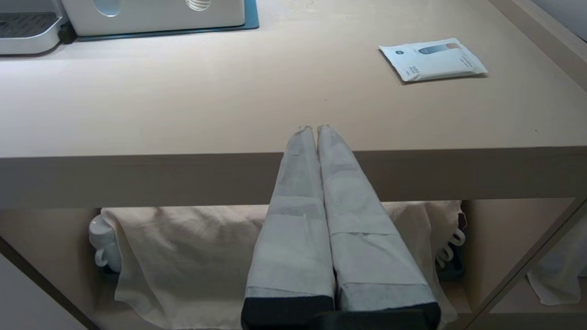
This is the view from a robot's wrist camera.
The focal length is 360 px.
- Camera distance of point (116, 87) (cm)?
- 48.1cm
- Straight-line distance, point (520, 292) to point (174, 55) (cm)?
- 86.4cm
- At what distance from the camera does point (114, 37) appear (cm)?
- 58.1cm
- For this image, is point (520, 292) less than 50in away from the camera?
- yes
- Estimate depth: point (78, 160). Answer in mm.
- 396mm
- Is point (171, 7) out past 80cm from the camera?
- no
